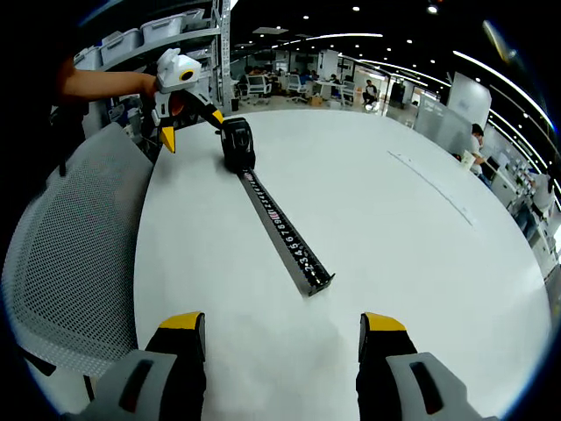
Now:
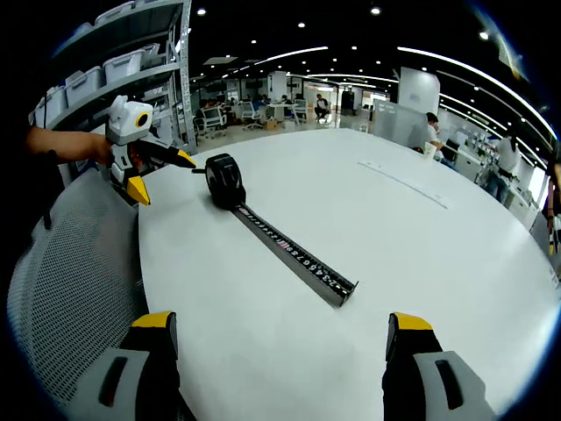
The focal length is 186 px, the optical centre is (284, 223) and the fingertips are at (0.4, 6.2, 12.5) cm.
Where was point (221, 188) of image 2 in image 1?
[231, 150]
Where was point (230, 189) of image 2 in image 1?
[240, 153]
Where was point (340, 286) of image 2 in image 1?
[316, 273]
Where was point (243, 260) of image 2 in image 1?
[231, 224]
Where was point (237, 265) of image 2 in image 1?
[224, 227]
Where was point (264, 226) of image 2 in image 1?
[262, 194]
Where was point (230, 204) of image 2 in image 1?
[238, 168]
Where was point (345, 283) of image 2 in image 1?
[322, 272]
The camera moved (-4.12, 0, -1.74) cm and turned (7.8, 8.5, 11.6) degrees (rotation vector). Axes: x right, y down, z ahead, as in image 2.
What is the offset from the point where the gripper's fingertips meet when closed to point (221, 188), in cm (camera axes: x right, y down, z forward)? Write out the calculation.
Same point in image 1: (231, 150)
Lens distortion: too large to triangulate
Depth ≈ 29.5 cm
Right of the camera ≈ -10.6 cm
Down from the camera ≈ -5.9 cm
Offset = (right, down, depth) − fingertips = (-10.6, -5.9, 29.5) − (0.4, 6.2, 12.5) = (-11.0, -12.1, 17.0) cm
Between the fingers? no
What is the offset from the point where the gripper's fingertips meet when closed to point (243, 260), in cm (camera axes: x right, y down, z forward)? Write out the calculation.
Same point in image 1: (231, 224)
Lens distortion: small
Corrected for the turn = (231, 224) rotated by (-7.8, -8.5, -11.6) degrees = (203, 265)
Disparity in x = 203 − 243 = -40 px
Pixels from centre = 203 − 284 = -81 px
Depth = (focal length × move right − pixels from centre × move ahead) ÷ disparity = (186 × (-4.12) − (-81) × (-1.74)) ÷ (-40) = (-766.32 − 140.94) ÷ (-40) = -907.26 ÷ (-40) = 22.7 cm
Right of the camera ≈ -5.2 cm
Down from the camera ≈ 4.8 cm
Offset = (right, down, depth) − fingertips = (-5.2, 4.8, 22.7) − (0.4, 6.2, 12.5) = (-5.6, -1.4, 10.2) cm
Between the fingers? no
